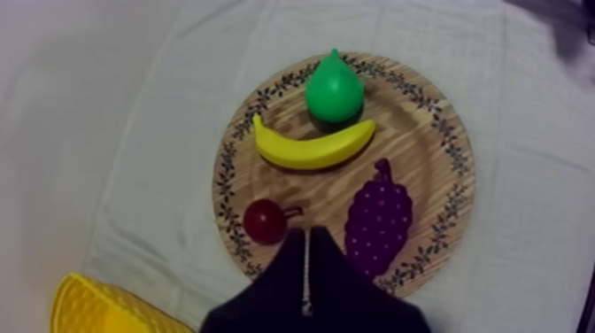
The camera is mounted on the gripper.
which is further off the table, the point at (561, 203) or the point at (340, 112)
The point at (340, 112)
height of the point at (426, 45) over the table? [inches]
0.0 inches
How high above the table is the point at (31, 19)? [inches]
9.8 inches
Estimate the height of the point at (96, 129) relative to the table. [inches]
2.2 inches
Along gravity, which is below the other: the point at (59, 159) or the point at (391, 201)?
The point at (391, 201)
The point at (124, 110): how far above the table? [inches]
0.6 inches
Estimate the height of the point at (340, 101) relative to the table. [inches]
1.9 inches
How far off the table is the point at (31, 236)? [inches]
4.6 inches
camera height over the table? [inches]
15.7 inches
